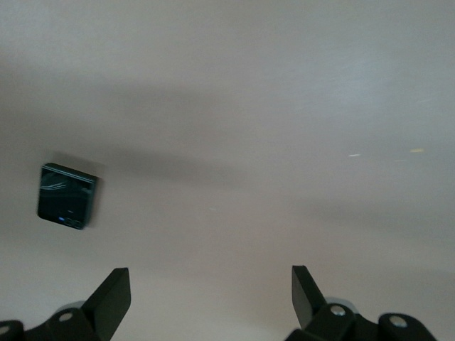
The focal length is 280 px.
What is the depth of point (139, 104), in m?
0.36
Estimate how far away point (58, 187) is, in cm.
38.1
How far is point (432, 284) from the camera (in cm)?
41.7
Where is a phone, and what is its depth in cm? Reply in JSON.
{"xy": [67, 196], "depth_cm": 38.5}
